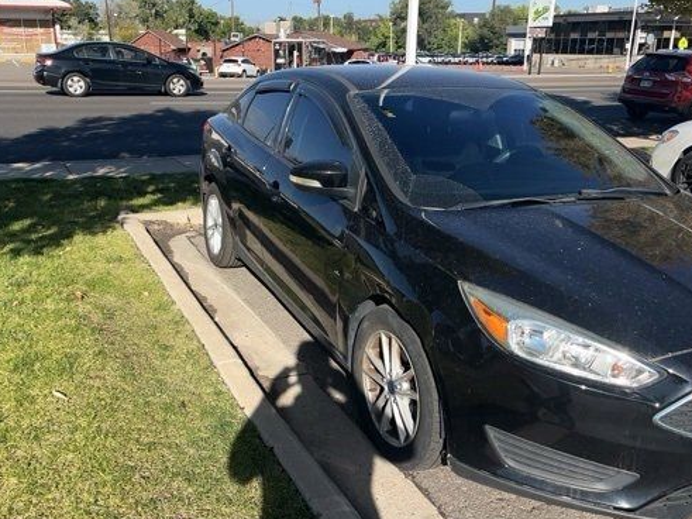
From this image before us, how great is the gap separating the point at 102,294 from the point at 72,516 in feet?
7.76

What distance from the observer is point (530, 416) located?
2.52 metres

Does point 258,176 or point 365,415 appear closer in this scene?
point 365,415

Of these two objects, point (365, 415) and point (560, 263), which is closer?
point (560, 263)

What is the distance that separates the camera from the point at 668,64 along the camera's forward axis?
16.9m

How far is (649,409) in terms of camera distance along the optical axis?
7.86 feet

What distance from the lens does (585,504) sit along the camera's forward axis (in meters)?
2.53

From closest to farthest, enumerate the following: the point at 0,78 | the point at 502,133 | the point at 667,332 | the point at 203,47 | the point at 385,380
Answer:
the point at 667,332, the point at 385,380, the point at 502,133, the point at 0,78, the point at 203,47

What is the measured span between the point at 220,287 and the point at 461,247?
2742 mm

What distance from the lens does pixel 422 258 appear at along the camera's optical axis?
2.95 m

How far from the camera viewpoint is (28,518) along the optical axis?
104 inches

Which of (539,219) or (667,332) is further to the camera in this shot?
(539,219)

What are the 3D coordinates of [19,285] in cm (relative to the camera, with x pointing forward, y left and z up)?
(482, 219, -17)

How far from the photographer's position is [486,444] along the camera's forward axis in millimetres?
2652

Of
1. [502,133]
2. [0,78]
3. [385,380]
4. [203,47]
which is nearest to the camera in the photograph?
[385,380]

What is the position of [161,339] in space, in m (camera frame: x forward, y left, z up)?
(4.21, 1.07, -0.46)

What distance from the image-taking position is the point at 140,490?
2842 mm

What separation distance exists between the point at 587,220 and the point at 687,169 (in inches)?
215

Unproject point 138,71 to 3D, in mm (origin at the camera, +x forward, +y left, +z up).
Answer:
(20695, 5904, 5365)

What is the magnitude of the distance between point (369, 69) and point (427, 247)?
6.27 ft

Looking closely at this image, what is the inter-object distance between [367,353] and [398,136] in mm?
1097

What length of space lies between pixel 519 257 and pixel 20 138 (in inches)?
430

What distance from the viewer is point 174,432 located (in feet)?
10.7
